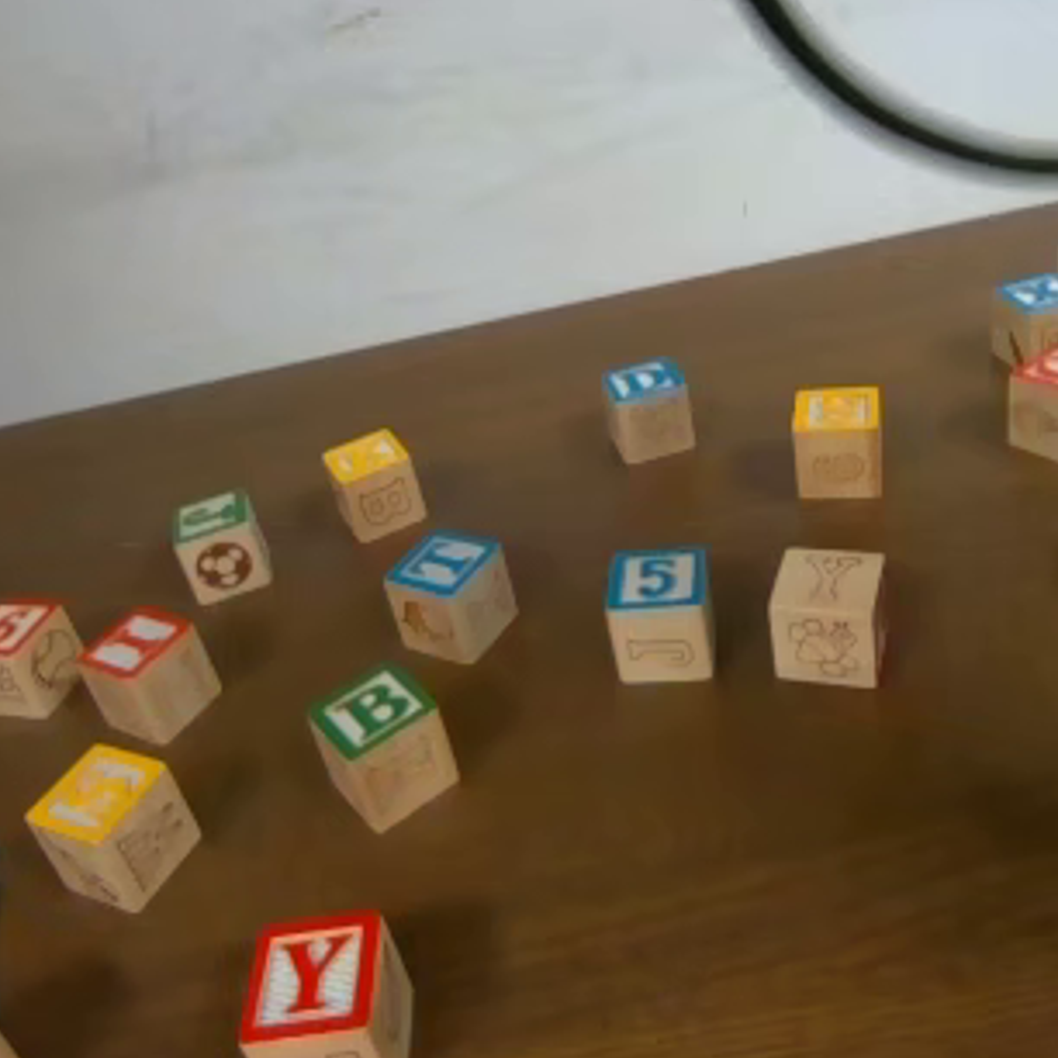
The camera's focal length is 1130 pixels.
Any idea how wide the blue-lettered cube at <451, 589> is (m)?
Somewhere near 0.042 metres.
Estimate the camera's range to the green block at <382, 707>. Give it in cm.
I'd estimate 32.4 centimetres.
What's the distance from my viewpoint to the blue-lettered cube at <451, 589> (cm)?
Looks like 36.6 centimetres.
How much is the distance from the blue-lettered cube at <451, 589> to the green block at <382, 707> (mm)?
Roughly 53 millimetres.
